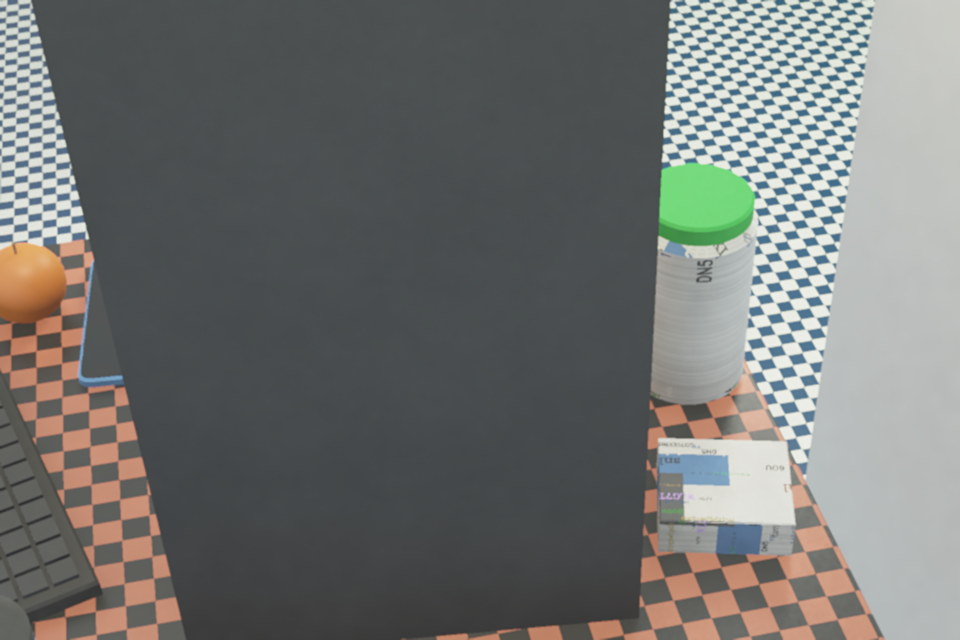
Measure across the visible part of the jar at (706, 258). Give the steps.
Real size ≈ 16.2 cm
Edge pixels: (699, 403), (711, 165)
Size in the image = sqrt((711 - 699)^2 + (403 - 165)^2) = 238 px
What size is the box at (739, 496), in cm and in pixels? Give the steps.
Real size ≈ 8.3 cm
Edge pixels: (657, 495), (792, 498)
Size in the image = sqrt((792 - 657)^2 + (498 - 495)^2) = 135 px
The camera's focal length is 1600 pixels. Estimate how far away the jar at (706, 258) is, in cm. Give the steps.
Depth = focal length * real size / size in the image = 1600 * 16.2 / 238 = 108.9 cm
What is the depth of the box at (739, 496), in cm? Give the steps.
Depth = focal length * real size / size in the image = 1600 * 8.3 / 135 = 98.4 cm
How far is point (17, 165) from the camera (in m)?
2.671
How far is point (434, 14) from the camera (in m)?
0.679
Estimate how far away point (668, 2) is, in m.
0.685
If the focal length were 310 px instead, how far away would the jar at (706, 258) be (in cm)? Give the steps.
Depth = focal length * real size / size in the image = 310 * 16.2 / 238 = 21.1 cm
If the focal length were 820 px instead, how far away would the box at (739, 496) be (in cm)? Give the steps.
Depth = focal length * real size / size in the image = 820 * 8.3 / 135 = 50.4 cm
